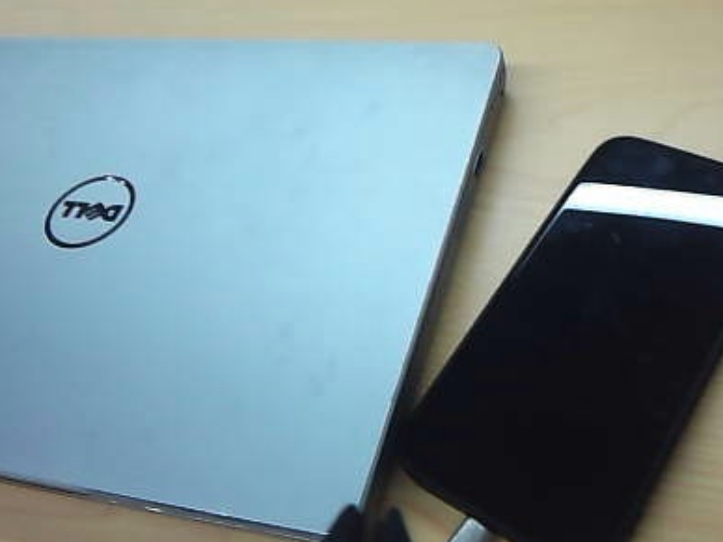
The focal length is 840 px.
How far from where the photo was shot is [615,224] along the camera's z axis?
311 millimetres

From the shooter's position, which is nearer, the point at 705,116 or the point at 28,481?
the point at 28,481

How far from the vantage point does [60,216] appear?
385mm

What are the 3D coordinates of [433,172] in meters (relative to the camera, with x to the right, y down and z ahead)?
(0.029, -0.040, 0.341)

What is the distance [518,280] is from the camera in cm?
30.9

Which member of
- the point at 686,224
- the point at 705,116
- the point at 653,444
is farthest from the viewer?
the point at 705,116

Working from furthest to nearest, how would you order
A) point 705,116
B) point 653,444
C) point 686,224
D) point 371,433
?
1. point 705,116
2. point 686,224
3. point 371,433
4. point 653,444

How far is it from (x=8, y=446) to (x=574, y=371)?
20.0 cm

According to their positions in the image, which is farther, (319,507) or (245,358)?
(245,358)

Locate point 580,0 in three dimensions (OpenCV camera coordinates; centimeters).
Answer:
(11.1, -13.7, 41.4)

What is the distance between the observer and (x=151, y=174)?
387 mm

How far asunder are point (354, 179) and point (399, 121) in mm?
36

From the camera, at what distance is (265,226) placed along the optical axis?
34.8 cm

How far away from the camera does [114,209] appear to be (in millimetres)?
379

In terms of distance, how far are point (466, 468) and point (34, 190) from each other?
242mm

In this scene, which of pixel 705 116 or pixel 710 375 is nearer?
pixel 710 375

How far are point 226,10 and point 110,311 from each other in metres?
0.22

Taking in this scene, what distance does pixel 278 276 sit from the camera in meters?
0.33

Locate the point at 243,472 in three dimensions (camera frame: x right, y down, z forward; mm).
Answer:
(-38, 65, 287)

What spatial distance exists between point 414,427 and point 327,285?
6.6 centimetres

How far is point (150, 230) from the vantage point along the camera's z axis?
0.37 meters

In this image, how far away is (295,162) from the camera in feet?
1.20

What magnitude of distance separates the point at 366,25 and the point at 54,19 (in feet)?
0.68
